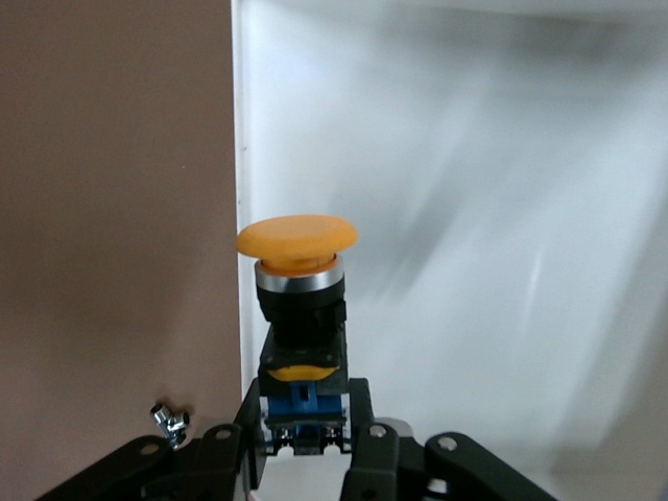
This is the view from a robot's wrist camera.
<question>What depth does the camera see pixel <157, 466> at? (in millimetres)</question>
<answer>Maybe 104mm.</answer>
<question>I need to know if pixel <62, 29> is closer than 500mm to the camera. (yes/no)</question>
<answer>Yes</answer>
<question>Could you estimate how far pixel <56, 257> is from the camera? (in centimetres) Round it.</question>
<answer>40cm.</answer>
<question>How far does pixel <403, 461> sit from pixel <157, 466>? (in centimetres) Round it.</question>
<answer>Roughly 6cm.</answer>
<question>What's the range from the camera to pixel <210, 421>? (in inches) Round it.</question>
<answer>It's about 20in away.</answer>
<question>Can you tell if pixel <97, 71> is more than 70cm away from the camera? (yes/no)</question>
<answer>No</answer>
